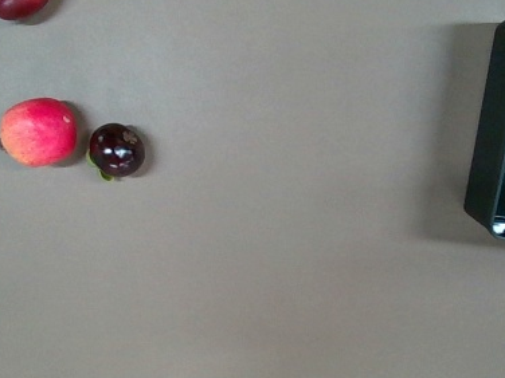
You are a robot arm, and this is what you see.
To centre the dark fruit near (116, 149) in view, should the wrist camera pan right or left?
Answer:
Left
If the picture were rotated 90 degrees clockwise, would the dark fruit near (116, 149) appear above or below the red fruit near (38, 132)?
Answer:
Below
